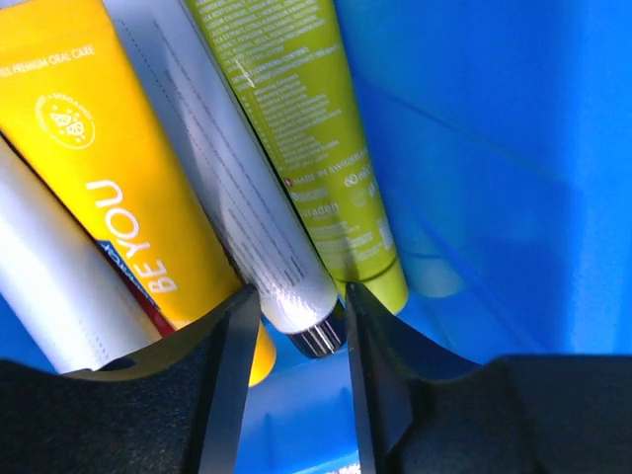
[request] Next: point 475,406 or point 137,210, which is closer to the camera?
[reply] point 475,406
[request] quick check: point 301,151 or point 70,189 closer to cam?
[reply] point 70,189
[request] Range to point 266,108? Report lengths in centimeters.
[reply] 12.2cm
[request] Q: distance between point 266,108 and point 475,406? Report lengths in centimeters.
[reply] 10.9cm
